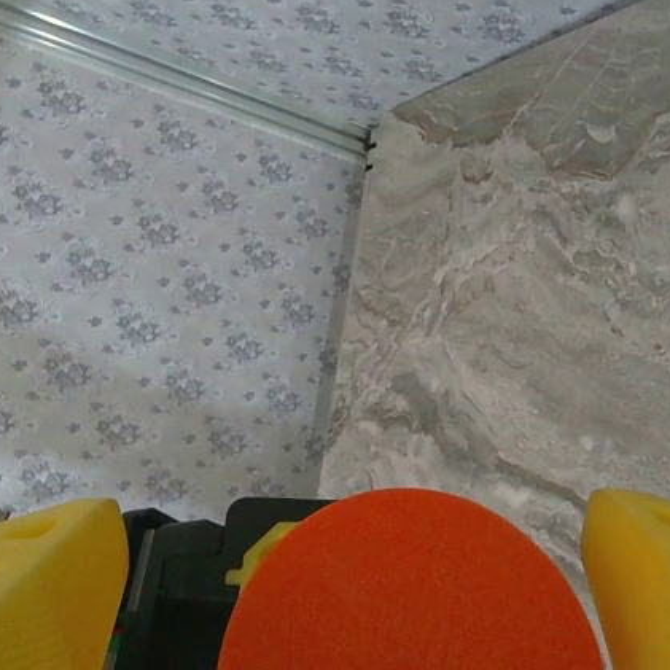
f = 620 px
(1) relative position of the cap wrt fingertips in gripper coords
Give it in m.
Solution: right 0.01, down 0.00 and back 0.01
